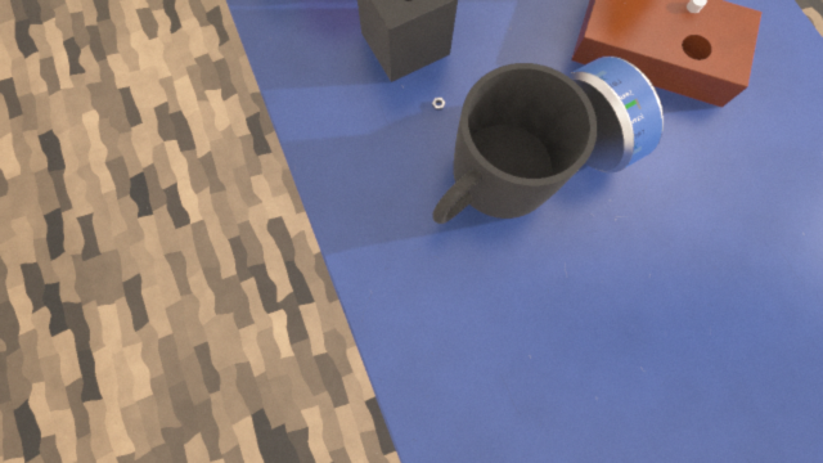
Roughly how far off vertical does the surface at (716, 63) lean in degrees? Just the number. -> 90
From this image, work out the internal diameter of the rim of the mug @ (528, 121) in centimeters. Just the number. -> 8
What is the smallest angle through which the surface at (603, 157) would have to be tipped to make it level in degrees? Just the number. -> 90
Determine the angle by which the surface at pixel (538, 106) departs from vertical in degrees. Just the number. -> 2
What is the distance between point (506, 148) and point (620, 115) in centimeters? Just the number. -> 10
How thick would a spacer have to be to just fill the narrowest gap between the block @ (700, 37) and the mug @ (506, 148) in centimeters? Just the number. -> 8
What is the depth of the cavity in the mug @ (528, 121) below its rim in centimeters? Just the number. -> 8
